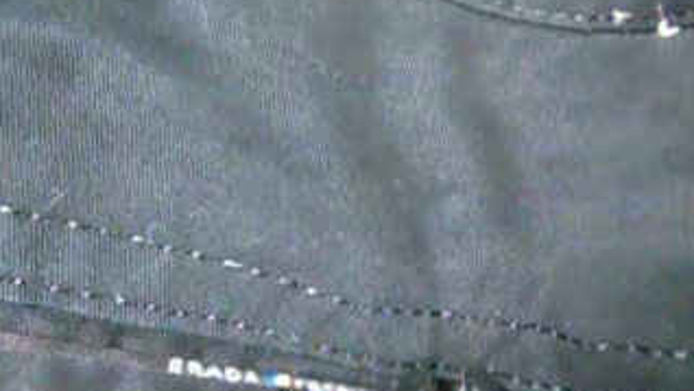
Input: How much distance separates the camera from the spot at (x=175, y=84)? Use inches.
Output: 6.1 inches
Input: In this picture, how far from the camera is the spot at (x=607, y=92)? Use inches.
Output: 5.8 inches
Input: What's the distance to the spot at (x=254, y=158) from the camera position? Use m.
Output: 0.147 meters
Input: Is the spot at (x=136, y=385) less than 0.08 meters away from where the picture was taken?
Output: no
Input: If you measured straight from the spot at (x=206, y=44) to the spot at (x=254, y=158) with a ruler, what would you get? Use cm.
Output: 2.9 centimeters
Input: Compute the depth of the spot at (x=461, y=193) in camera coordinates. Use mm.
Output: 141 millimeters
